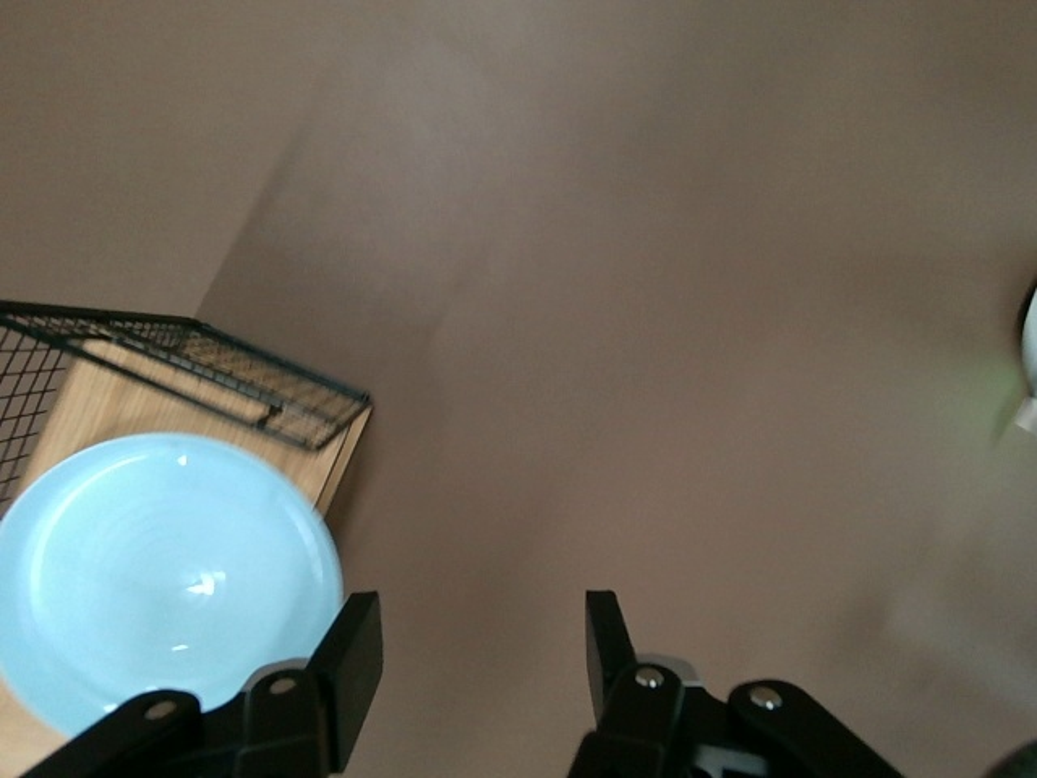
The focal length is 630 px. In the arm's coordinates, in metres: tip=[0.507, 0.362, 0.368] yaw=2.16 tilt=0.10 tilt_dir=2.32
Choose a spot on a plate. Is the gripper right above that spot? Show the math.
Plate: pixel (167, 563)
Where the gripper would land: (460, 418)
Error right in the image ~ -0.164 m
Error up in the image ~ -0.049 m
Image right, in the arm's axes = (cos(yaw), sin(yaw)) = (cos(2.16), sin(2.16)) = (-0.556, 0.831)
Image up, in the arm's axes = (-sin(yaw), cos(yaw)) = (-0.831, -0.556)
Move = error right * image right + error up * image up = -0.164 * (-0.556, 0.831) + (-0.049) * (-0.831, -0.556) = (0.132, -0.109) m
Goal = tip + move = (0.507, 0.362) + (0.132, -0.109) = (0.639, 0.253) m
Distance to move = sqrt(0.132**2 + (-0.109)**2) = 0.171 m
Lined up (within 0.02 m)? 0.171 >= 0.02, so no
